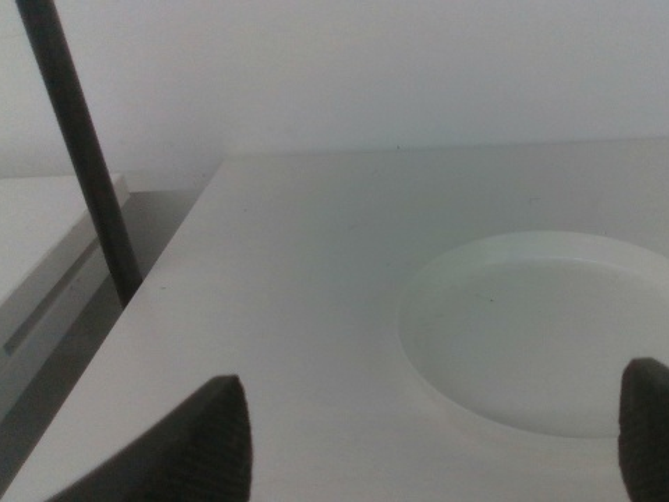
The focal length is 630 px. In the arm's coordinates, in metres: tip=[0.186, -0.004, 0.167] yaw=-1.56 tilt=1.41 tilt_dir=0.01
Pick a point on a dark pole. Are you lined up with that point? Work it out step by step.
Dark pole: pixel (75, 154)
Going straight down, the gripper lands: below the picture
Offset right in the picture ≈ -0.213 m
Offset up in the picture ≈ 0.280 m
Picture right, in the arm's axes = (cos(yaw), sin(yaw)) = (cos(-1.56), sin(-1.56)) = (0.011, -1.000)
Picture up, in the arm's axes = (-sin(yaw), cos(yaw)) = (1.000, 0.011)
Move = offset right × picture right + offset up × picture up = -0.213 × (0.011, -1.000) + 0.280 × (1.000, 0.011) = (0.278, 0.216) m
Target = tip + move = (0.186, -0.004) + (0.278, 0.216) = (0.464, 0.212) m
Length of the move = √(0.278² + 0.216²) = 0.352 m
Lined up (within 0.02 m)? 0.352 ≥ 0.02, so no
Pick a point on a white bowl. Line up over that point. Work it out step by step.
White bowl: pixel (572, 328)
Going straight down, the gripper lands: below the picture
Offset right in the picture ≈ 0.089 m
Offset up in the picture ≈ 0.219 m
Picture right, in the arm's axes = (cos(yaw), sin(yaw)) = (cos(-1.56), sin(-1.56)) = (0.011, -1.000)
Picture up, in the arm's axes = (-sin(yaw), cos(yaw)) = (1.000, 0.011)
Move = offset right × picture right + offset up × picture up = 0.089 × (0.011, -1.000) + 0.219 × (1.000, 0.011) = (0.220, -0.087) m
Target = tip + move = (0.186, -0.004) + (0.220, -0.087) = (0.406, -0.091) m
Length of the move = √(0.220² + (-0.087)²) = 0.237 m
Lined up before moving (within 0.02 m)? 0.237 ≥ 0.02, so no
